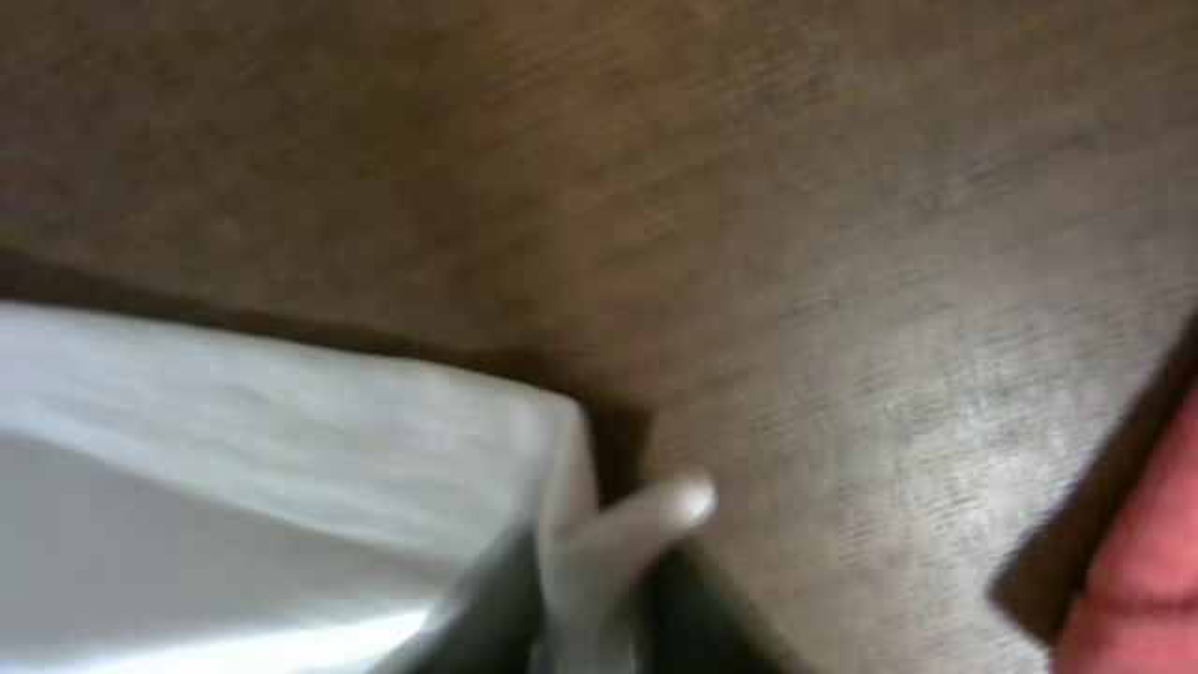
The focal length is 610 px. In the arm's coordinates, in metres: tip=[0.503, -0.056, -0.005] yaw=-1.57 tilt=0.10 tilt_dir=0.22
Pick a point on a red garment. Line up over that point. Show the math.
Red garment: at (1129, 635)
Where the gripper would land: (592, 557)
Offset right in the image ≈ 0.080 m
Offset up in the image ≈ -0.007 m
Image right, in the arm's axes = (cos(yaw), sin(yaw)) = (cos(-1.57), sin(-1.57)) = (0.001, -1.000)
Image up, in the arm's axes = (-sin(yaw), cos(yaw)) = (1.000, 0.001)
Move = offset right × image right + offset up × image up = 0.080 × (0.001, -1.000) + (-0.007) × (1.000, 0.001) = (-0.007, -0.080) m
Target = tip + move = (0.503, -0.056) + (-0.007, -0.080) = (0.496, -0.136) m
Length of the move = √((-0.007)² + (-0.080)²) = 0.080 m
Lined up already (within 0.02 m)? 0.080 ≥ 0.02, so no
